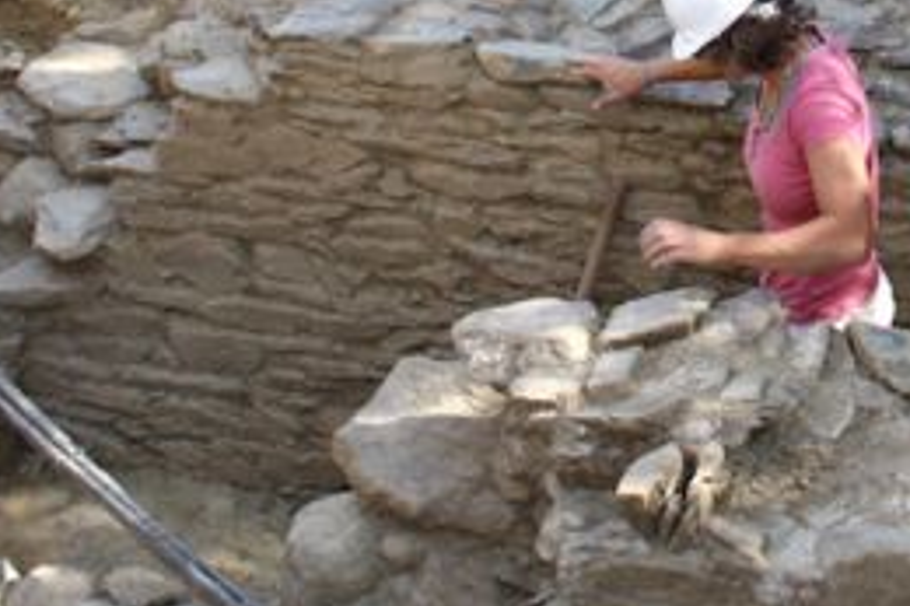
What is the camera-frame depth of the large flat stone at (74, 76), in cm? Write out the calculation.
Opposite edges: (15, 83), (148, 83)
Real size parallel to the image plane ≈ 36.0 cm
Size in pixels = 148 − 15 = 133 px
Focal length ≈ 1880 px
Depth = focal length × real size ÷ size in pixels = 1880 × 36.0 ÷ 133 = 508.9 cm
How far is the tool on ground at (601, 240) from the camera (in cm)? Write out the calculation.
Opposite edges: (624, 179), (580, 301)
Real size parallel to the image plane ≈ 31.3 cm
Size in pixels = √((624 − 580)² + (301 − 179)²) = 130 px
Depth = focal length × real size ÷ size in pixels = 1880 × 31.3 ÷ 130 = 452.6 cm
